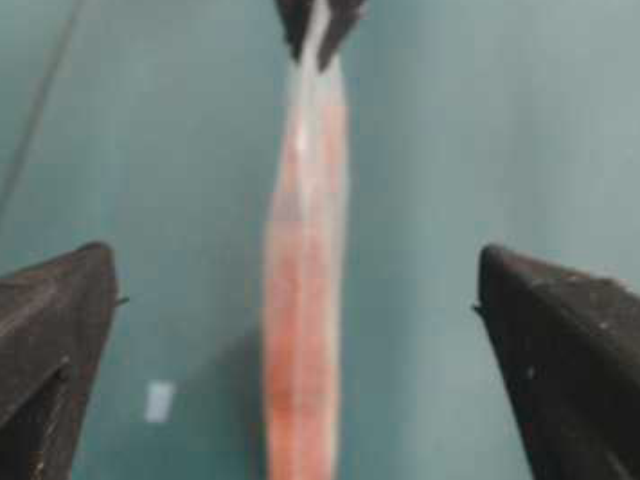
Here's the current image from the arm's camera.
Prompt: Tell me the distance from the camera to the spot at (252,177).
(1) 540 mm
(2) 1007 mm
(3) 290 mm
Response: (1) 540 mm

Prompt: how far away is the spot at (168,164) from the spot at (175,24)
(1) 447 mm
(2) 883 mm
(3) 115 mm
(4) 226 mm
Response: (3) 115 mm

Prompt: I want the one farther from the camera, the spot at (475,56) or the spot at (90,471).
(1) the spot at (475,56)
(2) the spot at (90,471)
Response: (1) the spot at (475,56)

Prompt: Find the distance between the spot at (168,164) and the camera.
(1) 155 mm
(2) 541 mm
(3) 290 mm
Response: (2) 541 mm

Prompt: How far apart, point to point, are the spot at (252,177) and the spot at (213,18)?
(1) 129 mm
(2) 217 mm
Response: (1) 129 mm

Prompt: Say the depth of the spot at (408,358).
(1) 473 mm
(2) 274 mm
Response: (1) 473 mm

Prompt: How far back from the lens is the spot at (175,24)?
(1) 621 mm
(2) 929 mm
Response: (1) 621 mm

